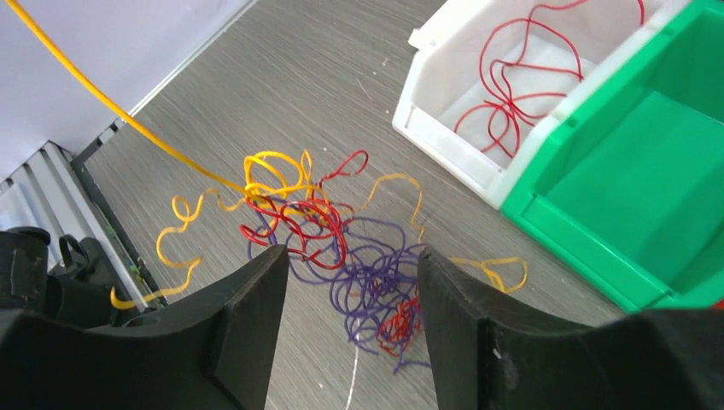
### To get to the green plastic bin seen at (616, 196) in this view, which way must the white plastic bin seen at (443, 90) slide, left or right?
right

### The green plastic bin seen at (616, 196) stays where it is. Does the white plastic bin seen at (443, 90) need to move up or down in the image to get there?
down

